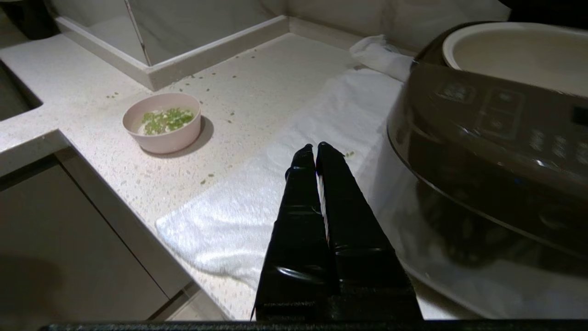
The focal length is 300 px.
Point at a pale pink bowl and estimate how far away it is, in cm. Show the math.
Pixel: (166, 143)
Endpoints: (125, 127), (200, 119)
Apparent size = √((200 - 125)² + (127 - 119)²) = 75 px
Physical size ≈ 12.1 cm
Distance from the camera = focal length × physical size / apparent size = 300 × 12.1 / 75 = 48.4 cm
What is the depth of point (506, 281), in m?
0.208
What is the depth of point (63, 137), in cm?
53.0
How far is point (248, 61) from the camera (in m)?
0.698
